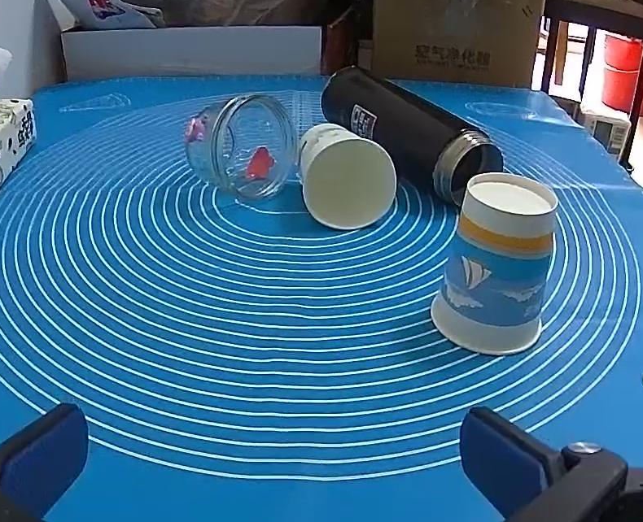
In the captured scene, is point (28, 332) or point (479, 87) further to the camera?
point (479, 87)

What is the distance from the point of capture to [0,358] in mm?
309

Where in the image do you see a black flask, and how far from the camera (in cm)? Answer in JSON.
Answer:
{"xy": [409, 135], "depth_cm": 47.7}

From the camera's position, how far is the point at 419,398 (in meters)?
0.303

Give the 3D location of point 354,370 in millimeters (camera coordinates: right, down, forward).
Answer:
(18, 58, 319)

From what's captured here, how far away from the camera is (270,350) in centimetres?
33.0

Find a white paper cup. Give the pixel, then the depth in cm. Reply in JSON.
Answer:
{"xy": [347, 176], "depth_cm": 42.5}

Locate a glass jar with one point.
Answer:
(247, 147)

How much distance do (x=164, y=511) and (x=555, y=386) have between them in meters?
0.212

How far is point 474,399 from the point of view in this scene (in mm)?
304

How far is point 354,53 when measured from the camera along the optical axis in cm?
87.4

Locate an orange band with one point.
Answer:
(507, 240)

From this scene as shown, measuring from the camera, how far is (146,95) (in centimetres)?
69.6

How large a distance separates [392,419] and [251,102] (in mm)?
264

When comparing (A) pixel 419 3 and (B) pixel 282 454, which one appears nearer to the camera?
(B) pixel 282 454

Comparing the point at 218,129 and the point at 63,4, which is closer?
the point at 218,129

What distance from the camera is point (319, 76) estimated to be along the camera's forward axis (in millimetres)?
767

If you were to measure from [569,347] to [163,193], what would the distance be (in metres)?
0.326

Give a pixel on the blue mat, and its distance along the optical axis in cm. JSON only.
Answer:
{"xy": [194, 322], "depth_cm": 34.7}

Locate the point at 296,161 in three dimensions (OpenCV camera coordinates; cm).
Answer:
(-2.0, -8.0, 48.5)

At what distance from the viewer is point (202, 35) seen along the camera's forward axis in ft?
2.415

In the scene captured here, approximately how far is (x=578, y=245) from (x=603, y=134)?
546mm
